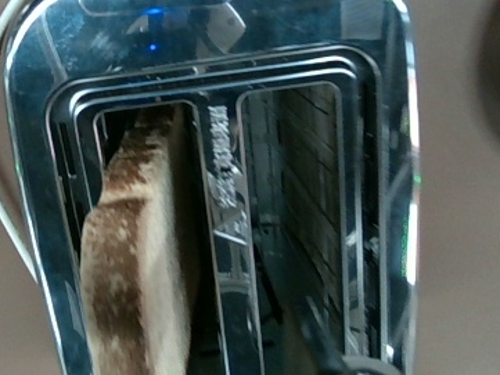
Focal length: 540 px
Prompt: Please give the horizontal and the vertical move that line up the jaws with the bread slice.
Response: 0.0 cm to the left, then 2.2 cm up.

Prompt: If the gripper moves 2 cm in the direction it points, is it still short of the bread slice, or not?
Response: Nope.

